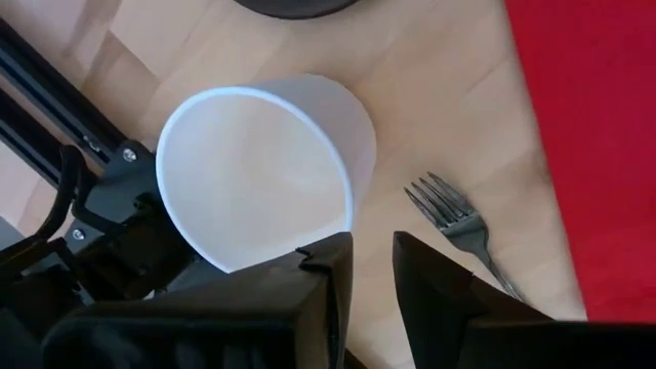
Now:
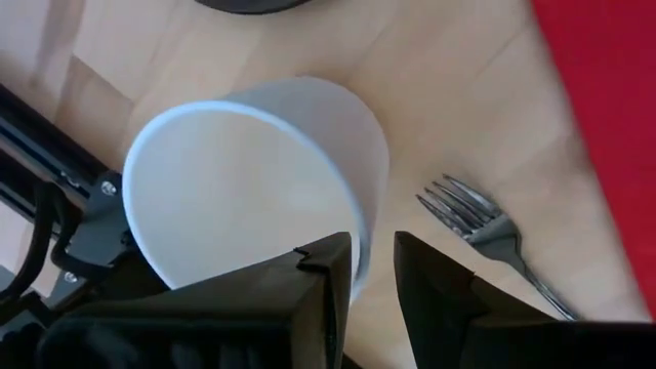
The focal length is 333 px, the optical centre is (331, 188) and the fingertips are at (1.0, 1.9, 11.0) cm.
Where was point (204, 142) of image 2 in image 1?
[232, 123]
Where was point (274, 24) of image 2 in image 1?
[297, 27]
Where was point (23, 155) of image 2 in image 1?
[50, 117]
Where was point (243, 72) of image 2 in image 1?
[264, 65]
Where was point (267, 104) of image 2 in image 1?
[288, 95]
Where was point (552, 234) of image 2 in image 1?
[514, 233]
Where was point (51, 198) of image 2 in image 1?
[75, 159]
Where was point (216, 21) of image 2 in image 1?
[246, 18]
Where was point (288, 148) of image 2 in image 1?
[296, 135]
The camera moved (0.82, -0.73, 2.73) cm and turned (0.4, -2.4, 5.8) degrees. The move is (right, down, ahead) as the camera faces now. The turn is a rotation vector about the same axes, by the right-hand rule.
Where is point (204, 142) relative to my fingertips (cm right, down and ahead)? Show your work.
In image 1: (232, 123)
Lens distortion: small
Without the rotation = (232, 123) rotated by (-0.4, 2.4, -5.8) degrees = (241, 136)
Disparity in x = 241 − 204 = 37 px
Pixels from centre = 241 − 331 = -90 px
Depth = (focal length × move right − pixels from centre × move ahead) ÷ disparity = (333 × 0.82 − (-90) × 2.73) ÷ 37 = (273.06 − (-245.7)) ÷ 37 = 518.76 ÷ 37 = 14.0 cm
Right of the camera = (x − centre x) × depth ÷ focal length = (204 − 331) × 14.0 ÷ 333 = -5.3 cm
Down from the camera = (y − centre y) × depth ÷ focal length = (142 − 188) × 14.0 ÷ 333 = -1.9 cm
Offset = (right, down, depth) − fingertips = (-5.3, -1.9, 14.0) − (1.0, 1.9, 11.0) = (-6.3, -3.8, 3.0) cm
If I closed now, would that point be between the fingertips? no
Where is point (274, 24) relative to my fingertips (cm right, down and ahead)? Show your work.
In image 1: (297, 27)
Lens distortion: small
Without the rotation = (297, 27) rotated by (-0.4, 2.4, -5.8) degrees = (295, 34)
Disparity in x = 295 − 274 = 21 px
Pixels from centre = 295 − 331 = -36 px
Depth = (focal length × move right − pixels from centre × move ahead) ÷ disparity = (333 × 0.82 − (-36) × 2.73) ÷ 21 = (273.06 − (-98.28)) ÷ 21 = 371.34 ÷ 21 = 17.7 cm
Right of the camera = (x − centre x) × depth ÷ focal length = (274 − 331) × 17.7 ÷ 333 = -3.0 cm
Down from the camera = (y − centre y) × depth ÷ focal length = (24 − 188) × 17.7 ÷ 333 = -8.7 cm
Offset = (right, down, depth) − fingertips = (-3.0, -8.7, 17.7) − (1.0, 1.9, 11.0) = (-4.0, -10.6, 6.7) cm
If I closed now, would that point be between the fingertips? no
